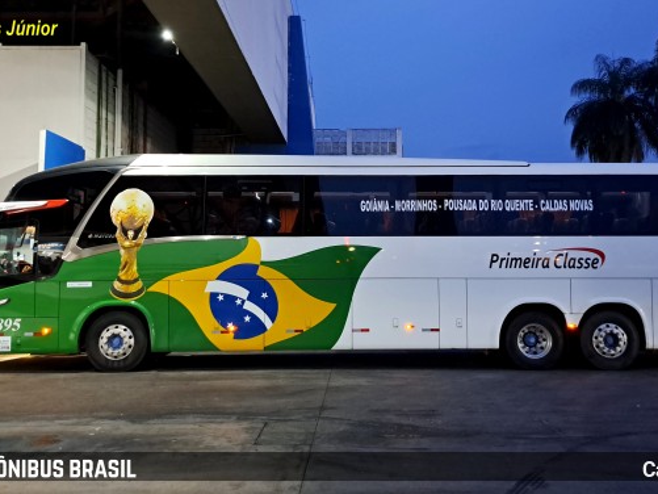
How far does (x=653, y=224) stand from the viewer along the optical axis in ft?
34.2

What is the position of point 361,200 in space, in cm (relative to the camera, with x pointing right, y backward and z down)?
(54, -1059, -77)

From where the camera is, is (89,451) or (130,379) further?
(130,379)

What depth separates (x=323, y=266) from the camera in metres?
10.6

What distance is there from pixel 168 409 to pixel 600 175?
765 centimetres

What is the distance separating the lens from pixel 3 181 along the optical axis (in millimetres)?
17010

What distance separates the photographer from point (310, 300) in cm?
1058

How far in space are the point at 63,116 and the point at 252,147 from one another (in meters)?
11.2

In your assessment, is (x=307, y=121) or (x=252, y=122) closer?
(x=252, y=122)

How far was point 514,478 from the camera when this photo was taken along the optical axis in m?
5.17

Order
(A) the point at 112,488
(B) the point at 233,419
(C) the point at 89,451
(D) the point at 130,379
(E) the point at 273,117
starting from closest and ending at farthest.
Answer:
(A) the point at 112,488 < (C) the point at 89,451 < (B) the point at 233,419 < (D) the point at 130,379 < (E) the point at 273,117

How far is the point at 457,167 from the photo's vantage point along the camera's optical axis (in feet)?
35.0

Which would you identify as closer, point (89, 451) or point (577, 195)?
point (89, 451)

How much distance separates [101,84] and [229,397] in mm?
13366

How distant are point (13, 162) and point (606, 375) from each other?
49.2ft

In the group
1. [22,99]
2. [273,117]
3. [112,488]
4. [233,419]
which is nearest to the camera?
[112,488]

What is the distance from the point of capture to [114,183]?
10.5 meters

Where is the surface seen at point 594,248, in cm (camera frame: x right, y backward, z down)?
(438, -1047, 3)

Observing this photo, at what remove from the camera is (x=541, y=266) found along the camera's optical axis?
10.5 metres

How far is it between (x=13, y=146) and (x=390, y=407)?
1362cm

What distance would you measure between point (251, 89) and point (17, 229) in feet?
33.6

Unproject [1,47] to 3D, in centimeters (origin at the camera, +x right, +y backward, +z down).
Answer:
(-851, -1720, -519)

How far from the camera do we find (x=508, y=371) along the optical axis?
10652mm
